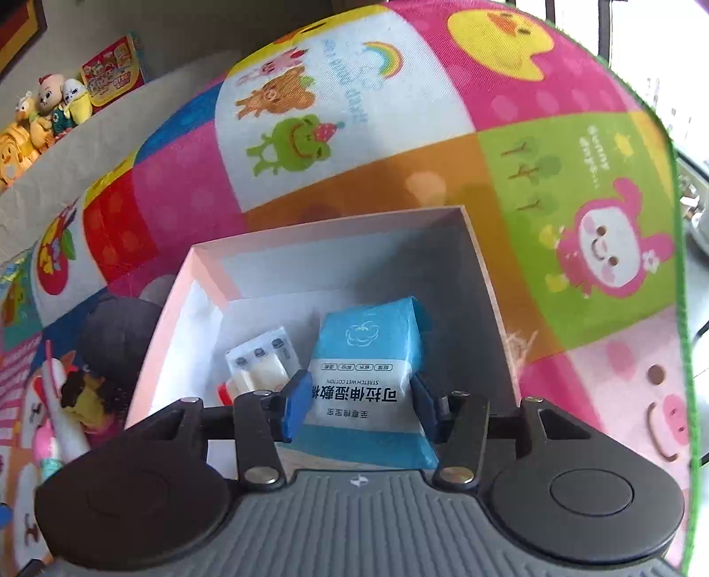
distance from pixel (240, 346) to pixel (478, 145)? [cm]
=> ~23.9cm
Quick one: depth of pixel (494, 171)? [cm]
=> Approximately 23.6cm.
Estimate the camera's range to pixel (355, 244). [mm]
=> Estimated at 225mm.
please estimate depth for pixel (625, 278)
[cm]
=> Around 21.7cm.
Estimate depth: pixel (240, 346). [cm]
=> Maybe 22.9cm.
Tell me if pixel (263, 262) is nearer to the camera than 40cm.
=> yep
